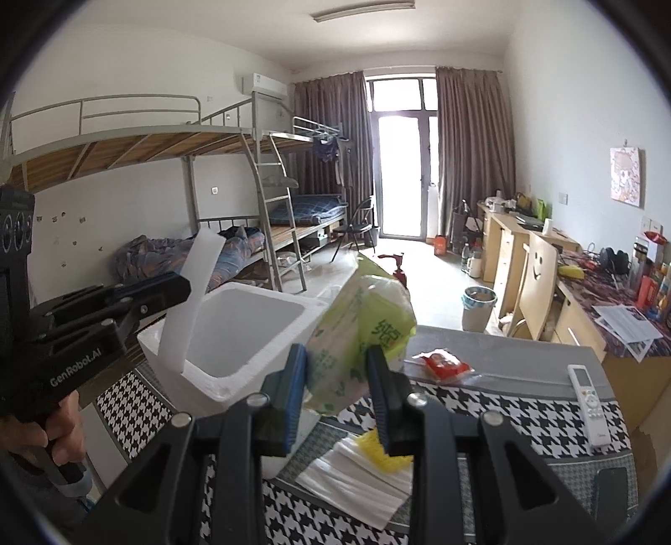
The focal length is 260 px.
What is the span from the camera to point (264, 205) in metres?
1.833

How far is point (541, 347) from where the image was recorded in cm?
39.5

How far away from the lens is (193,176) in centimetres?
224.5

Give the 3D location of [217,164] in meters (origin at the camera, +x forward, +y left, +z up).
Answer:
(2.546, 1.392, 1.423)

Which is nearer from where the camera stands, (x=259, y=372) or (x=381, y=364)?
(x=381, y=364)

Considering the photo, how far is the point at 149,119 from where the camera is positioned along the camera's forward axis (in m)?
1.609

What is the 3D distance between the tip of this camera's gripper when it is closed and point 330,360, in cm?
1.6

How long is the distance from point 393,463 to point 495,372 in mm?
253

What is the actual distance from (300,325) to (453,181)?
3.595 metres

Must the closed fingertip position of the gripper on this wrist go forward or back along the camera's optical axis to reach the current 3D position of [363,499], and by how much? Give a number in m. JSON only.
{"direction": "forward", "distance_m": 0.074}

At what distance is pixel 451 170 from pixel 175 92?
3.560 m

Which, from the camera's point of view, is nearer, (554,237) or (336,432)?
(336,432)

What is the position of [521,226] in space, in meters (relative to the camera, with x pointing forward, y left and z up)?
(1.614, -1.469, 0.473)

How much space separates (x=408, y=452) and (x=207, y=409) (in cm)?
20.1

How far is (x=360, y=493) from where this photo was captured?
0.212m

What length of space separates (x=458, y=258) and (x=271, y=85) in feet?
11.623

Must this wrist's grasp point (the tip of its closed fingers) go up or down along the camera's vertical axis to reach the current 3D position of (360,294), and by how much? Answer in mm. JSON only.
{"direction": "up", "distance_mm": 32}

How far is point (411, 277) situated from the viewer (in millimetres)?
2599

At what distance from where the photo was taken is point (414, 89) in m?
2.896

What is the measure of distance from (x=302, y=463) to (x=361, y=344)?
246 millimetres

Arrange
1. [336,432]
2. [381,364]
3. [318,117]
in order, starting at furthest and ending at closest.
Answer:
[318,117]
[336,432]
[381,364]

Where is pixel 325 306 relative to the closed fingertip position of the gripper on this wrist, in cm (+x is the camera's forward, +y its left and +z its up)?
(16.3, 1.4, 1.3)

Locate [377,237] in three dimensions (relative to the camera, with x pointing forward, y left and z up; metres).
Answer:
(3.631, -0.596, 0.695)

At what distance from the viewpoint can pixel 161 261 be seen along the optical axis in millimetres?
1415

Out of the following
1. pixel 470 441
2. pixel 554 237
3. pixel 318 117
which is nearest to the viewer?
pixel 470 441

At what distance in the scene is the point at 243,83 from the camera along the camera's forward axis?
8.136 ft

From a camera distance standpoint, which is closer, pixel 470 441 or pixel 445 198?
pixel 470 441
